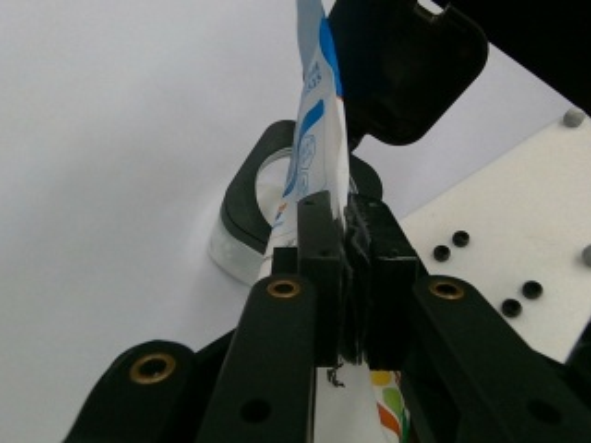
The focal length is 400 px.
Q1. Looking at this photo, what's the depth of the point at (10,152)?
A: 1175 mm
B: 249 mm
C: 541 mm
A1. B

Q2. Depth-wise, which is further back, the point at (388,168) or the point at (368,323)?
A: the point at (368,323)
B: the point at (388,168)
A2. B

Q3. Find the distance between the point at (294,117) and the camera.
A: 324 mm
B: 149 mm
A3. A

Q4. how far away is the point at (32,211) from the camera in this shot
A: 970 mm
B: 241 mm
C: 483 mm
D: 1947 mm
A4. B

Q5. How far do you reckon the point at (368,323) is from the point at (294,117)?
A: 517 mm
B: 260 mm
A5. B

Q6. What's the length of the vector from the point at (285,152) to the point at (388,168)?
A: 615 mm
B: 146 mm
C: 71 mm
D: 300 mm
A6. B

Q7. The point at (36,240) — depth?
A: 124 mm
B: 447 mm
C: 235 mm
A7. C

